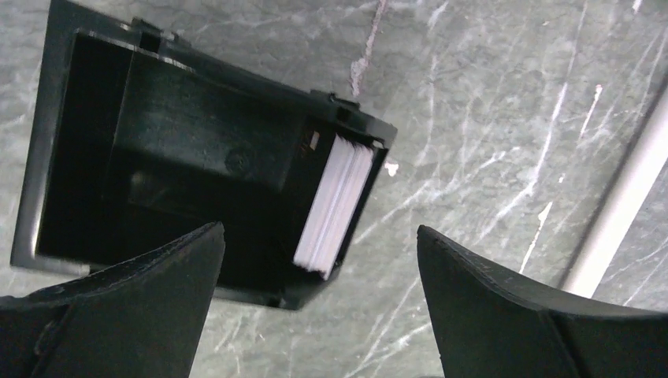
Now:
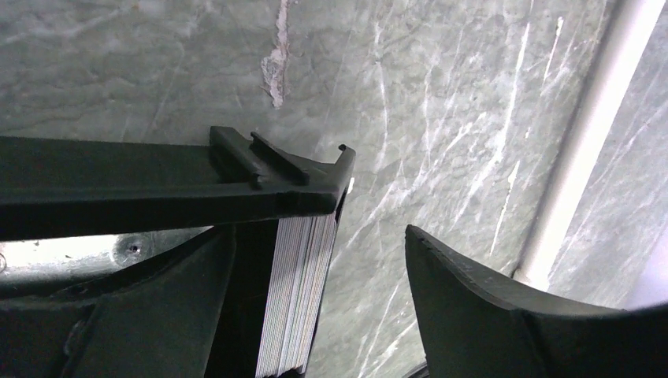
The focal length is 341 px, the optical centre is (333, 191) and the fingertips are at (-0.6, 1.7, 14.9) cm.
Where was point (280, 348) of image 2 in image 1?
[315, 246]
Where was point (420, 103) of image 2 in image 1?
[460, 122]
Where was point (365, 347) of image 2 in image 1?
[379, 327]
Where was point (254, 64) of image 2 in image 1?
[346, 64]
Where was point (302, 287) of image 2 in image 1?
[341, 197]
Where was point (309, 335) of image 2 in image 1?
[336, 246]
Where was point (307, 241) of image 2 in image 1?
[350, 165]
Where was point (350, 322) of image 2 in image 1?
[370, 294]
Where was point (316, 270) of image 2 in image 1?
[353, 189]
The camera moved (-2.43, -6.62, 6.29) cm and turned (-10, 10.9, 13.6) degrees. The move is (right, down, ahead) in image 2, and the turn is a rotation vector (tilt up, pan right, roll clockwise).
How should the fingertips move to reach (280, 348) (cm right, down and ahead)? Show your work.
Match in image 1: (315, 246)
Lens distortion: small
With the camera's turn undone = (315, 246) rotated by (10, -10.9, -13.6) degrees = (256, 198)
Parallax in y = 198 - 348 = -150 px
Pixels from centre = 198 - 191 = 7 px
Depth = (focal length * move down - pixels from centre * move ahead) / parallax = (341 * (-6.62) - 7 * 6.29) / (-150) = (-2257.42 - 44.03) / (-150) = -2301.45 / (-150) = 15.3 cm
Right of the camera = (x - centre x) * depth / focal length = (280 - 333) * 15.3 / 341 = -2.4 cm
Down from the camera = (y - centre y) * depth / focal length = (348 - 191) * 15.3 / 341 = 7.0 cm
From the fingertips = (right, down, depth) - fingertips = (-2.4, 7.0, 15.3) - (-0.6, 1.7, 14.9) = (-1.8, 5.3, 0.4) cm
Between the fingers? no
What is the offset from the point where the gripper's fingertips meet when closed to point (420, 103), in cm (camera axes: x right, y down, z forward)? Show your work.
Match in image 1: (460, 122)
Lens distortion: small
With the camera's turn undone = (460, 122) rotated by (10, -10.9, -13.6) degrees = (369, 41)
Parallax in y = 41 - 103 = -62 px
Pixels from centre = 41 - 191 = -150 px
Depth = (focal length * move down - pixels from centre * move ahead) / parallax = (341 * (-6.62) - (-150) * 6.29) / (-62) = (-2257.42 - (-943.5)) / (-62) = -1313.92 / (-62) = 21.2 cm
Right of the camera = (x - centre x) * depth / focal length = (420 - 333) * 21.2 / 341 = 5.4 cm
Down from the camera = (y - centre y) * depth / focal length = (103 - 191) * 21.2 / 341 = -5.5 cm
From the fingertips = (right, down, depth) - fingertips = (5.4, -5.5, 21.2) - (-0.6, 1.7, 14.9) = (6.0, -7.2, 6.3) cm
Between the fingers? no
